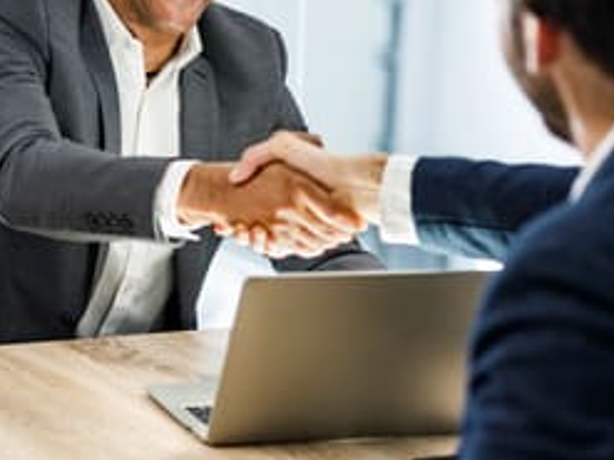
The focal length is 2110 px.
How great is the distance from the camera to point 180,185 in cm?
284

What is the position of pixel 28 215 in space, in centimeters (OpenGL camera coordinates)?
(-38, 2, -289)

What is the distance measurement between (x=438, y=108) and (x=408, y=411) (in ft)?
18.1

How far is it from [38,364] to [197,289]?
1.40 feet

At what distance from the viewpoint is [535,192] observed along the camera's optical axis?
2541 millimetres

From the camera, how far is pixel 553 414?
5.22ft

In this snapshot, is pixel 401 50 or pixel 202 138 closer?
pixel 202 138

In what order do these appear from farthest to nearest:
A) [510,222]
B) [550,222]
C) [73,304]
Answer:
[73,304]
[510,222]
[550,222]

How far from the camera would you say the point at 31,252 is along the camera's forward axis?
3058 millimetres

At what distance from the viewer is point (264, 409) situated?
96.2 inches

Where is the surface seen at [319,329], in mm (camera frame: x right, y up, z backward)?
(14, -112, -2393)

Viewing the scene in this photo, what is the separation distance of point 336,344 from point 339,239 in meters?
0.48

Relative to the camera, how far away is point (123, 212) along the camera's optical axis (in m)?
2.84

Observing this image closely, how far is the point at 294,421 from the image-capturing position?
2.47m

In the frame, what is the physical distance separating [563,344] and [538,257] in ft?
0.23

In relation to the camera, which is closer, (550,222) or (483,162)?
(550,222)

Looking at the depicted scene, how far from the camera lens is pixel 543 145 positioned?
24.5 ft

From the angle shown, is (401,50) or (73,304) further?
(401,50)

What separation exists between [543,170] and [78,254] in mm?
774

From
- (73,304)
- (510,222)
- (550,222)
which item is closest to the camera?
(550,222)

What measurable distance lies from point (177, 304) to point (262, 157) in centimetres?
38

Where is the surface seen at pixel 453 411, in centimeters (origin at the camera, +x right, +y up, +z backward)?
(17, -22, -254)

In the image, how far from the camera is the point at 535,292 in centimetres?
162
